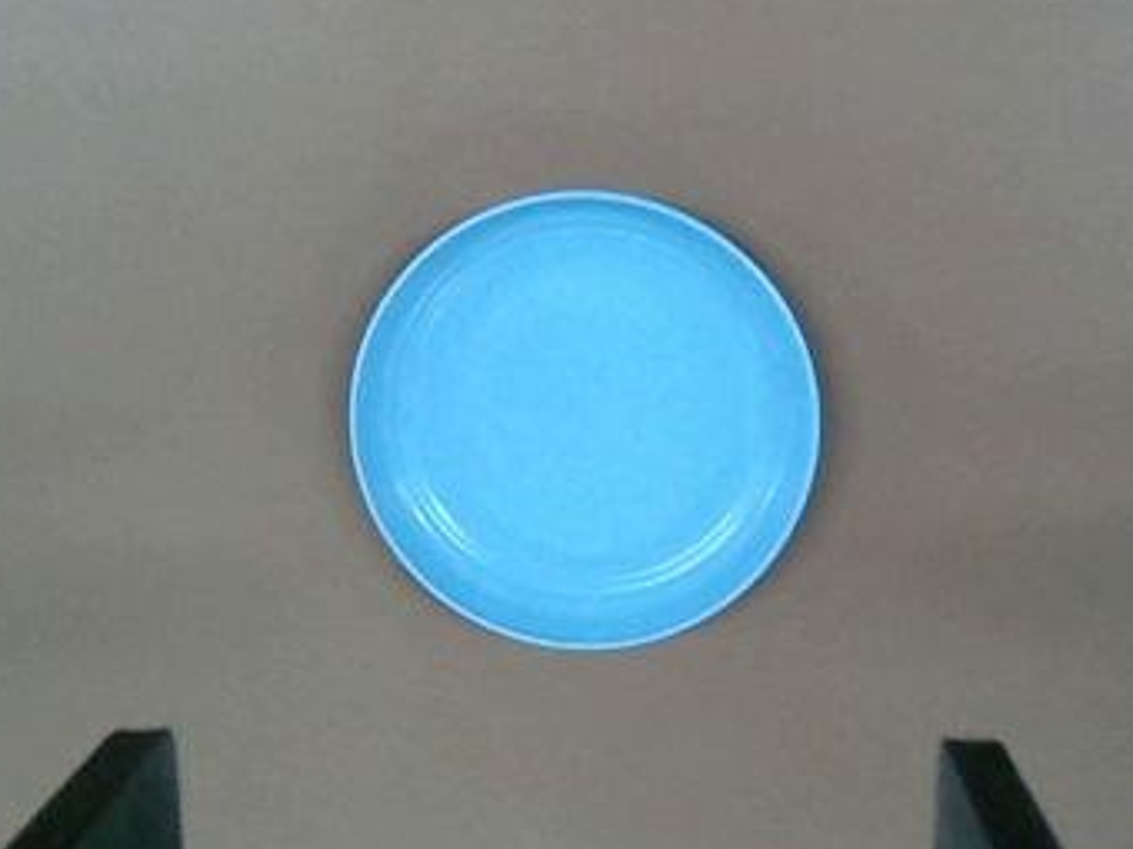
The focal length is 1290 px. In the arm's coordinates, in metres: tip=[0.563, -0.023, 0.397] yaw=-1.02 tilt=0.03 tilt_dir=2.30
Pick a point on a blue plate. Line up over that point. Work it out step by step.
Blue plate: at (584, 421)
Where the gripper would land: (650, 327)
Gap right in the picture: about -0.029 m
Gap up in the picture: about -0.042 m
Picture right, in the arm's axes = (cos(yaw), sin(yaw)) = (cos(-1.02), sin(-1.02)) = (0.523, -0.852)
Picture up, in the arm's axes = (-sin(yaw), cos(yaw)) = (0.852, 0.523)
Move = gap right * picture right + gap up * picture up = -0.029 * (0.523, -0.852) + (-0.042) * (0.852, 0.523) = (-0.051, 0.003) m
New position = tip + move = (0.563, -0.023) + (-0.051, 0.003) = (0.512, -0.020) m
Distance to move = sqrt((-0.051)^2 + 0.003^2) = 0.051 m
Lined up before the move (within 0.02 m)? 0.051 >= 0.02, so no
